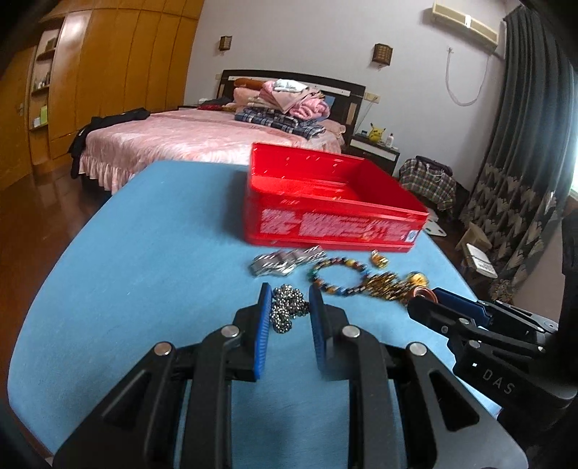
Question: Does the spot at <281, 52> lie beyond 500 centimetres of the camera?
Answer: no

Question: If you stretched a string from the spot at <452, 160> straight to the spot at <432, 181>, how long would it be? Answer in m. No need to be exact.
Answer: Estimated: 0.45 metres.

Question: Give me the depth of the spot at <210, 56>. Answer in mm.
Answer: Estimated at 2334 millimetres.

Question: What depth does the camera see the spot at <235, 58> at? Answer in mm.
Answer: I'd estimate 2241 millimetres.

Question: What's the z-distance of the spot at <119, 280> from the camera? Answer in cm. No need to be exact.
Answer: About 17 centimetres.

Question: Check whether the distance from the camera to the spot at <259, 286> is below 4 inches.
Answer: no

